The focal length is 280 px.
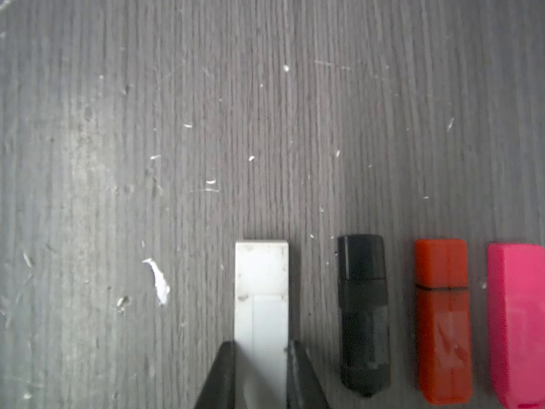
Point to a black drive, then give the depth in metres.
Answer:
(362, 315), 0.101 metres

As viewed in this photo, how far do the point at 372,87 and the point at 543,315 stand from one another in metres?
0.103

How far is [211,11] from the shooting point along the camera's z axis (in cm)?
10.6

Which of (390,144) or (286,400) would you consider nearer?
(286,400)

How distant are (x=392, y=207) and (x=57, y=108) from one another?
0.424 feet

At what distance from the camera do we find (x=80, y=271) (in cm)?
9.7

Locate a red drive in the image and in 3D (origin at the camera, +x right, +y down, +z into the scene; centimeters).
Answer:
[443, 319], at (6.2, 3.8, 10.6)

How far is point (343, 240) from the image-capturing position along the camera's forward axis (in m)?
0.104

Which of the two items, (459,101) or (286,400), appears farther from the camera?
(459,101)

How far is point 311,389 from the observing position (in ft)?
0.243

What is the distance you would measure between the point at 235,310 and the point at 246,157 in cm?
5.0

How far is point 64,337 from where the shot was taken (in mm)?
96

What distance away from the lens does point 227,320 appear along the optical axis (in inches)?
4.05

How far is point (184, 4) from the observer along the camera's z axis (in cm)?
10.5

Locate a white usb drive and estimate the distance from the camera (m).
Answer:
(262, 289), 0.094 m

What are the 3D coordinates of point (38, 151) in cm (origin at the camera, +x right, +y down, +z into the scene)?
(-8.3, -1.8, 9.7)

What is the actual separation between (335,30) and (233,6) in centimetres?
4.2

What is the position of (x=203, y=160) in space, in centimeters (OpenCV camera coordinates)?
(-2.6, -1.5, 10.4)

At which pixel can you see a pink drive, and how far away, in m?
(519, 323), 0.109 m

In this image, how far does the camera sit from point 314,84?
0.110m
